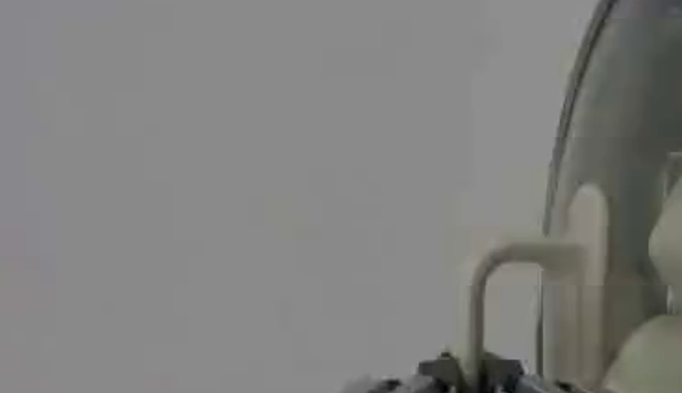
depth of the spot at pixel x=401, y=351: 19.8 inches
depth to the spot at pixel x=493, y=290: 20.0 inches
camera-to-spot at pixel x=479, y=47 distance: 21.3 inches
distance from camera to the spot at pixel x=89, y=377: 20.4 inches
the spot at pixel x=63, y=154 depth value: 21.4 inches
